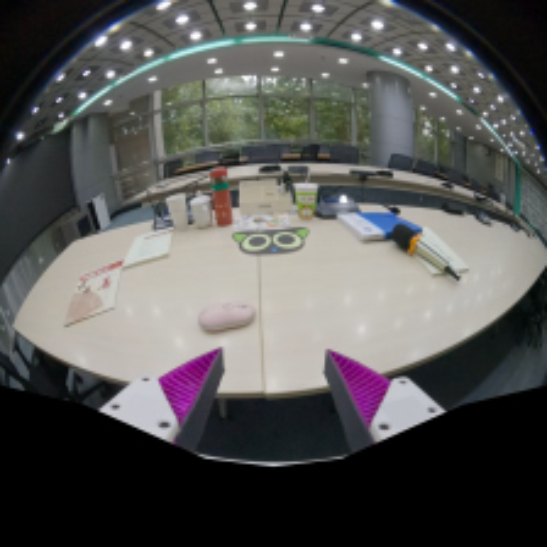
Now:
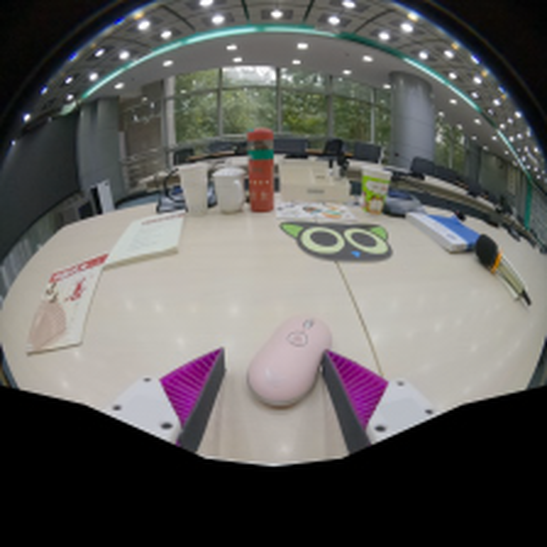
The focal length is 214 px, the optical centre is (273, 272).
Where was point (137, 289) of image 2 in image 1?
[146, 277]
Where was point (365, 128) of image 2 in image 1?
[349, 126]
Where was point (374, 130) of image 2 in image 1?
[357, 129]
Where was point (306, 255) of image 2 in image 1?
[242, 253]
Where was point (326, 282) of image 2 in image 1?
[247, 266]
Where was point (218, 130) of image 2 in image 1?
[204, 139]
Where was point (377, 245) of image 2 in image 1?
[293, 242]
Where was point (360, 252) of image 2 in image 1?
[277, 248]
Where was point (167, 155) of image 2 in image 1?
[157, 167]
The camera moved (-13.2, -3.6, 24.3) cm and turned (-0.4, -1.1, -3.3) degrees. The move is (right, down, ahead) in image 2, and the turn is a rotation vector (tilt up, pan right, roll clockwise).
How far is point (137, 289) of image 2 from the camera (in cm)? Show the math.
Same point in image 1: (146, 277)
Lens distortion: too large to triangulate
Estimated depth ≈ 28.9 cm
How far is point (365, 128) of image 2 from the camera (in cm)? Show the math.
Same point in image 1: (349, 126)
Lens distortion: too large to triangulate
Estimated depth ≈ 426.3 cm
